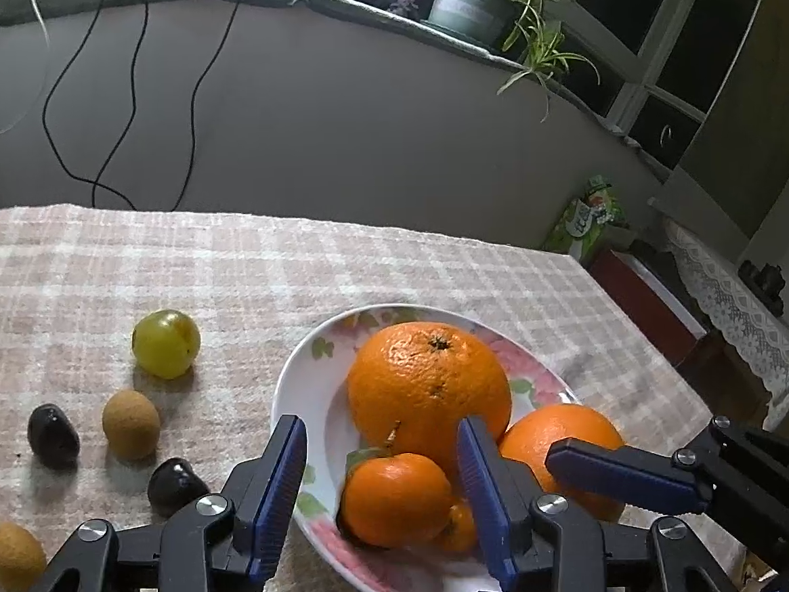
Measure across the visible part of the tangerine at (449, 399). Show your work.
Real size ≈ 7.0 cm
Edges: (354, 361), (506, 423)
Size in pixels = √((506 − 354)² + (423 − 361)²) = 164 px
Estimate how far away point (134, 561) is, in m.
0.061
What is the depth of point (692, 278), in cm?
101.3
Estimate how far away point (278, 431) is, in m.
0.110
